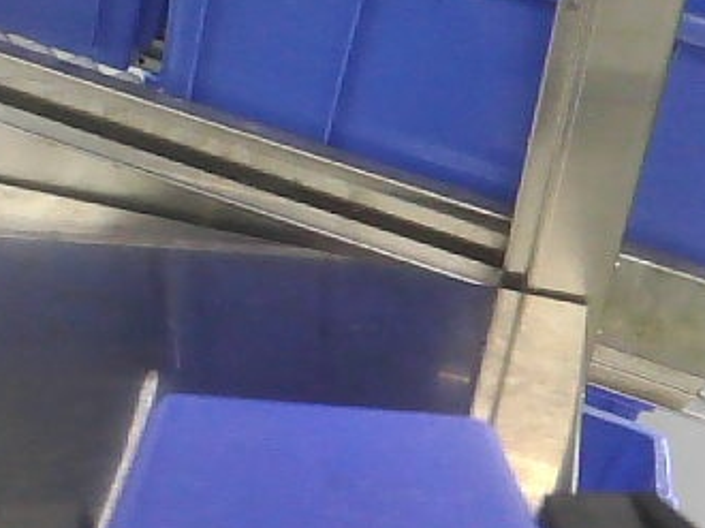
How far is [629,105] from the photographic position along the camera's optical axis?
22.68 inches

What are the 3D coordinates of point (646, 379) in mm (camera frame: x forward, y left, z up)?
(711, -195, -77)

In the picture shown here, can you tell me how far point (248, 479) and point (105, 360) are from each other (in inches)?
17.27

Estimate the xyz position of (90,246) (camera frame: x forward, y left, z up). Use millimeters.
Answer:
(628, 156, 10)

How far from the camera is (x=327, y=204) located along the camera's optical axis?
2.279 ft

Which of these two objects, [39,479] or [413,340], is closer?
[39,479]

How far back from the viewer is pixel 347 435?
0.114m

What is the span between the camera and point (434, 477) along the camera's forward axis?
10.7 centimetres

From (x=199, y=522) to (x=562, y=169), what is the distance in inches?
20.77

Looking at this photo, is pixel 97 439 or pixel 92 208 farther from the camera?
pixel 92 208

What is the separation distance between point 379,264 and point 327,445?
1.802 ft

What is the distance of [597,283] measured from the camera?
62.9cm

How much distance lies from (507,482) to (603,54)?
49.2 centimetres

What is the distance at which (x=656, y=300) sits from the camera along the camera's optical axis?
67.5 centimetres

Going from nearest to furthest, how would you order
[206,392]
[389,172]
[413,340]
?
[206,392], [413,340], [389,172]

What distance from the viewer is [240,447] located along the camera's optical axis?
0.364 ft

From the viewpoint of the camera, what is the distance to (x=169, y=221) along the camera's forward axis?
26.47 inches

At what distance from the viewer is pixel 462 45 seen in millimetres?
657

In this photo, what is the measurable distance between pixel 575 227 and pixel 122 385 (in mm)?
275

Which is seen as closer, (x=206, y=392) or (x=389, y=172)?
(x=206, y=392)

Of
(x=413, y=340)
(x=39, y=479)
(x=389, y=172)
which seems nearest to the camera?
(x=39, y=479)

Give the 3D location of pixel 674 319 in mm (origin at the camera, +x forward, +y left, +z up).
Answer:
(679, -203, -35)

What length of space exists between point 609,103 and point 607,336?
180 mm
